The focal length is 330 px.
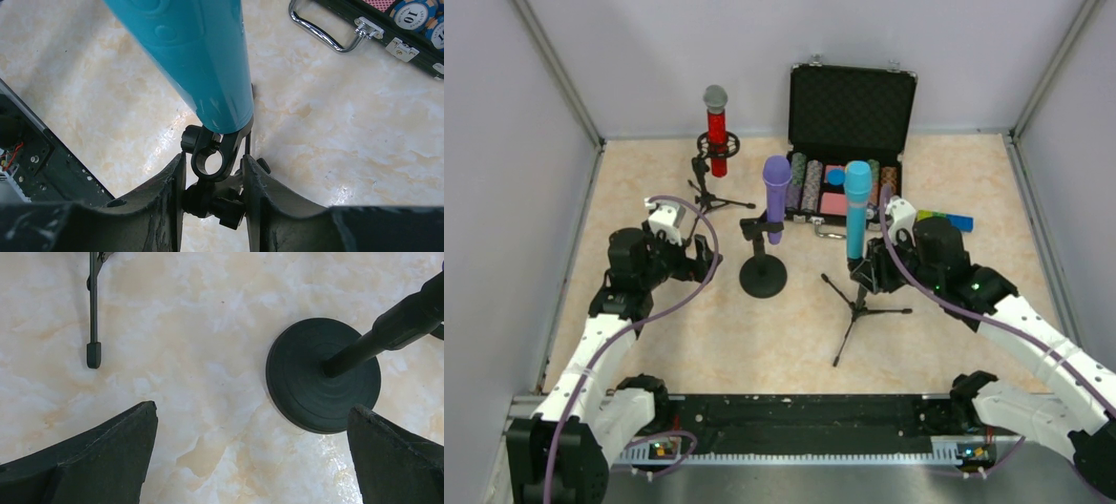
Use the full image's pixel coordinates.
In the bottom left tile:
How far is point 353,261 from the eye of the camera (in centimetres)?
34.3

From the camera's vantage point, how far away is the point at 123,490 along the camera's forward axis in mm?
116

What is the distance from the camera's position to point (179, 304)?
310 mm

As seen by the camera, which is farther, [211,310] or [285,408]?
[211,310]

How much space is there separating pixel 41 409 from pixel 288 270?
25.9 centimetres

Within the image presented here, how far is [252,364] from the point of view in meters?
0.30

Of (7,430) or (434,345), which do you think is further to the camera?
(434,345)

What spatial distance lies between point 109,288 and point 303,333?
0.18 meters

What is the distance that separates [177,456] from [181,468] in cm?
1.0

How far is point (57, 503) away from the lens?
0.08 metres

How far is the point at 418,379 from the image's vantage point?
317 mm

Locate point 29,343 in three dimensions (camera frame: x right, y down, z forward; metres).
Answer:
(-0.162, -0.029, 0.288)

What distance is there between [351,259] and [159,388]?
9.63 inches

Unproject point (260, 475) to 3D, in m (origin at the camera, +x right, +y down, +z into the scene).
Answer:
(0.033, 0.083, 0.280)

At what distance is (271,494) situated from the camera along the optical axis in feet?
0.91

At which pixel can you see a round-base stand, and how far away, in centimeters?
(319, 375), 29.0 centimeters

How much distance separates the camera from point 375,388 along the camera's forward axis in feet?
0.98

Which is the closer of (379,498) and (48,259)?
(379,498)
